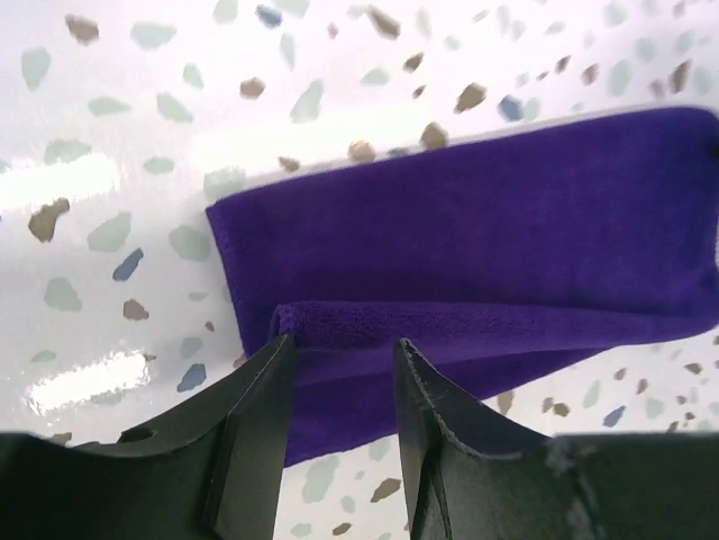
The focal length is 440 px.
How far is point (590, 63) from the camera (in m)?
0.248
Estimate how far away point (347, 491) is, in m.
0.236
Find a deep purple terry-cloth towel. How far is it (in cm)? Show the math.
Pixel: (525, 253)
Edges: (457, 147), (522, 382)
Apparent span = sqrt((522 - 457)**2 + (382 - 147)**2) = 244 px
True span ~ 14.1 cm
Depth = focal length * true span / apparent span = 440 * 14.1 / 244 = 25.4 cm
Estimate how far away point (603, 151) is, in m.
0.247
